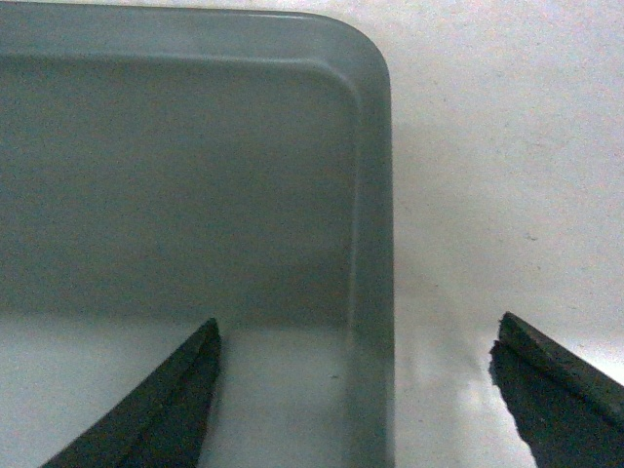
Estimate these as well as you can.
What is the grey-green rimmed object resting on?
A pale, speckled surface

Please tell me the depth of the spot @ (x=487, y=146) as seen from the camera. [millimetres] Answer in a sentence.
The camera is separated from the spot @ (x=487, y=146) by 138 millimeters.

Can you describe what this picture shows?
A close view of a smooth grey-green object with a raised rim and a rounded corner on a pale speckled surface, with two dark gripper fingertips at the bottom.

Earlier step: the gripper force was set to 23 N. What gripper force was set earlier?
23 N

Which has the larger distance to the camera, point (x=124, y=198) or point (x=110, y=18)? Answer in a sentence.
Of the two, point (x=124, y=198) and point (x=110, y=18), the farther is point (x=110, y=18).

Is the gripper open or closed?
The gripper is open.

